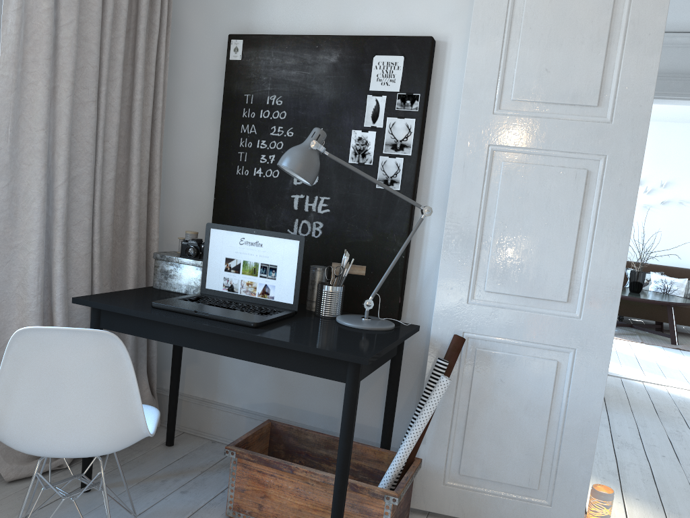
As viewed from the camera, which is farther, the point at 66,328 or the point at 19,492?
the point at 19,492

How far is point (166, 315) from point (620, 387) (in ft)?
13.0

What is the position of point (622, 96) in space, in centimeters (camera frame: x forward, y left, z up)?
(213, -99, 62)

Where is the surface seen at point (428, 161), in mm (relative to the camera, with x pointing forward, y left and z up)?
(2481, -346, 450)

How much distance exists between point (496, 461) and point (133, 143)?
2.01 metres

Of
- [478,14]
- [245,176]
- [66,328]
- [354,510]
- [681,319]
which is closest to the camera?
[66,328]

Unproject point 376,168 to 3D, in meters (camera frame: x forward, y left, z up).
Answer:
(2.50, -0.13, 0.42)

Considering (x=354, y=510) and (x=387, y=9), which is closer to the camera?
(x=354, y=510)

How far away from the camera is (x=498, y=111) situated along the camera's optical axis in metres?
2.22

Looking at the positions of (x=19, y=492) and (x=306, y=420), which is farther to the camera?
(x=306, y=420)

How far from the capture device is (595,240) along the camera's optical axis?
86.2 inches

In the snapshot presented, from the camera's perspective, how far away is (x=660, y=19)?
2.08 meters

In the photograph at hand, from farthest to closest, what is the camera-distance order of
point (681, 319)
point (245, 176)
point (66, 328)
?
point (681, 319), point (245, 176), point (66, 328)

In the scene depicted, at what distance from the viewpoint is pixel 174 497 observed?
2.34 m

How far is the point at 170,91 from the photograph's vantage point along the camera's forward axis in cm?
290

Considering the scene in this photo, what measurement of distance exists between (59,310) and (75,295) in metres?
0.13

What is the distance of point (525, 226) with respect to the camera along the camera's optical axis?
2236 millimetres

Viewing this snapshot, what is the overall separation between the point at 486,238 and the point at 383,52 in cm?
88

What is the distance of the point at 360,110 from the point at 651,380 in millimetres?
3917

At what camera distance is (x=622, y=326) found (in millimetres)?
7368

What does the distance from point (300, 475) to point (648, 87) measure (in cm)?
183

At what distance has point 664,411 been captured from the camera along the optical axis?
4249 mm

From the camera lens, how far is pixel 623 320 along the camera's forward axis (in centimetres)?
841
